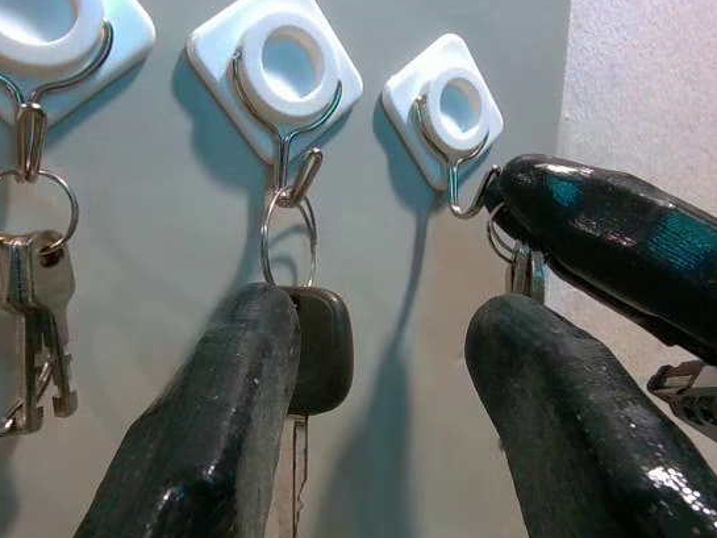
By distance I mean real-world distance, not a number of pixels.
Query: What distance is there between pixel x=396, y=293 and pixel x=616, y=162?
Result: approximately 150 mm
Query: What distance is pixel x=296, y=357 from the camera at?
Result: approximately 95 mm
Query: What's the distance to pixel x=123, y=38 from the camera position?
Result: approximately 124 mm
Query: So how far away from us is pixel x=549, y=165 in this picture?
Result: approximately 153 mm
